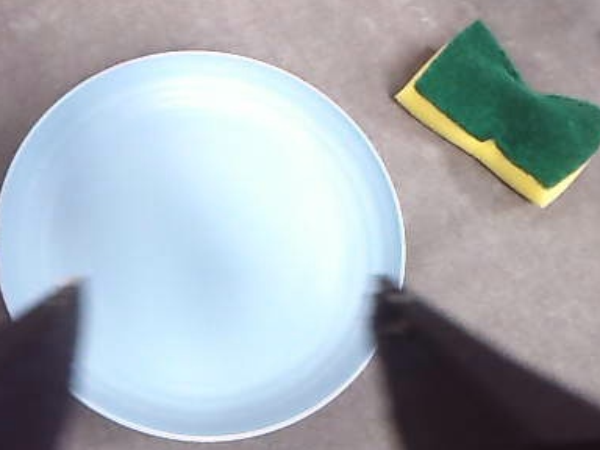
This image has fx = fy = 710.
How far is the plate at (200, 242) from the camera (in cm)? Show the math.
True span: about 19.9 cm
Opposite edges: (77, 86), (328, 402)
Span in the image = sqrt((328 - 77)^2 + (402 - 86)^2) = 404 px
Distance = focal length * true span / span in the image = 710 * 19.9 / 404 = 35.0 cm
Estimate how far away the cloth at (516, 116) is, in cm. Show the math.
True span: about 10.0 cm
Opposite edges: (433, 55), (584, 167)
Span in the image = sqrt((584 - 433)^2 + (167 - 55)^2) = 188 px
Distance = focal length * true span / span in the image = 710 * 10.0 / 188 = 37.8 cm
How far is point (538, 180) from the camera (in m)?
0.386
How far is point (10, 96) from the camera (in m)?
0.394
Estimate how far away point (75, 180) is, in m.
0.368
